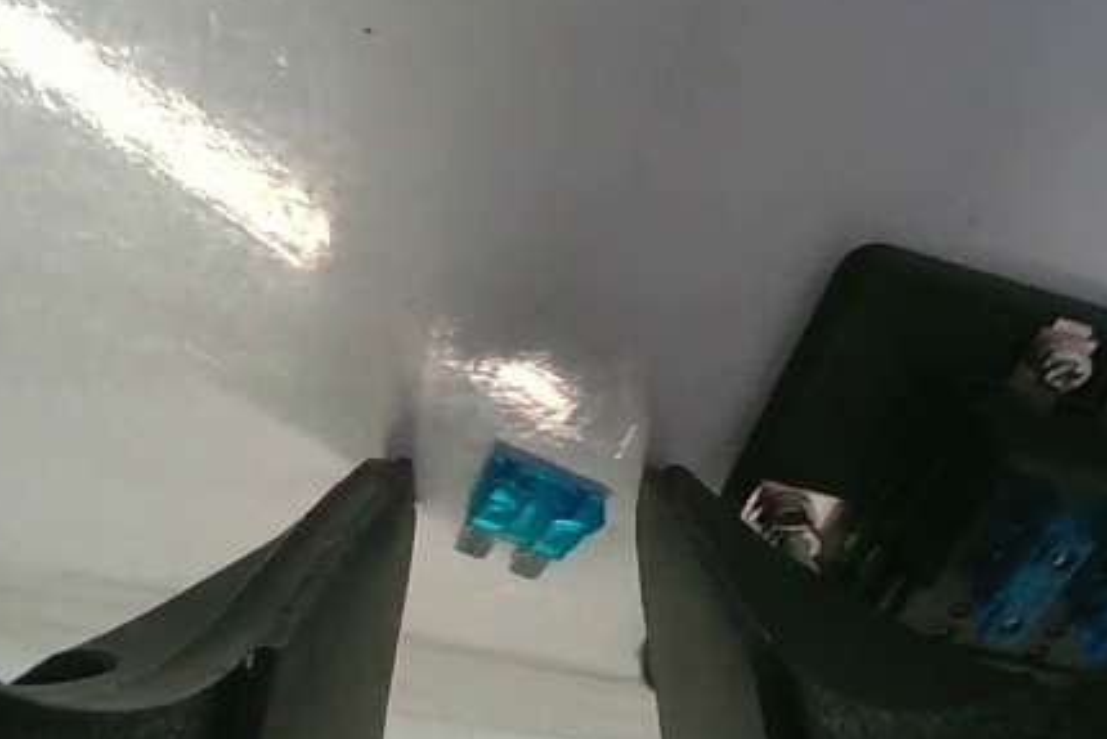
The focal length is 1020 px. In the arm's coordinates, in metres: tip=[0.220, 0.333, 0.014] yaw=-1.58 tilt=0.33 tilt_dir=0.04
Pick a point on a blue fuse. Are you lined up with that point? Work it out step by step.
Blue fuse: pixel (526, 503)
Going straight down, the gripper lands at: (504, 484)
Offset right in the image ~ 0.003 m
Offset up in the image ~ -0.003 m
Image right, in the arm's axes = (cos(yaw), sin(yaw)) = (cos(-1.58), sin(-1.58)) = (-0.009, -1.000)
Image up, in the arm's axes = (-sin(yaw), cos(yaw)) = (1.000, -0.009)
Move = offset right * image right + offset up * image up = 0.003 * (-0.009, -1.000) + (-0.003) * (1.000, -0.009) = (-0.003, -0.003) m
New position = tip + move = (0.220, 0.333) + (-0.003, -0.003) = (0.217, 0.330) m
Length of the move = sqrt((-0.003)**2 + (-0.003)**2) = 0.004 m
Lined up (within 0.02 m)? 0.004 < 0.02, so yes
